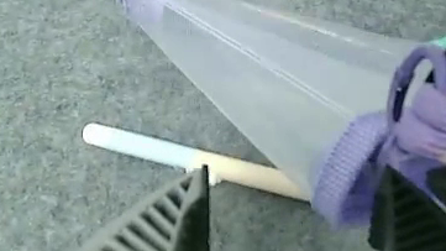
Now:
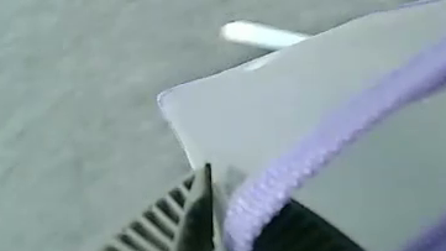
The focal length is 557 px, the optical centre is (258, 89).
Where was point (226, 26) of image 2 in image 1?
[87, 127]
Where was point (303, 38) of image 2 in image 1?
[164, 145]
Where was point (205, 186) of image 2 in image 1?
on the gripper
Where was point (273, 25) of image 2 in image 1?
[134, 129]
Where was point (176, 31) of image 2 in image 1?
[24, 131]
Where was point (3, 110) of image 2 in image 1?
out of view
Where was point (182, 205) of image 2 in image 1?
on the gripper
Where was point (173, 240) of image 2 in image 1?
on the gripper
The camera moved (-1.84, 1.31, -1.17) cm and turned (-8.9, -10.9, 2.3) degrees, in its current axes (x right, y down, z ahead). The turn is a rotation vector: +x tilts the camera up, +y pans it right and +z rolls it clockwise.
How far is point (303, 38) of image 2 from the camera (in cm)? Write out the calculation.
Match in image 1: (164, 145)
Lens distortion: small
Corrected for the turn = (164, 145) rotated by (8.9, 10.9, -2.3) degrees = (272, 59)
Parallax in x = 272 − 303 = -31 px
Pixels from centre = 272 − 258 = 14 px
Depth = (focal length × move right − pixels from centre × move ahead) ÷ parallax = (557 × (-1.84) − 14 × (-1.17)) ÷ (-31) = (-1024.88 − (-16.38)) ÷ (-31) = -1008.5 ÷ (-31) = 32.5 cm
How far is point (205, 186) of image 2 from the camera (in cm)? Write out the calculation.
Match in image 1: it moves with the camera, so can't triangulate
Depth ≈ 12.6 cm
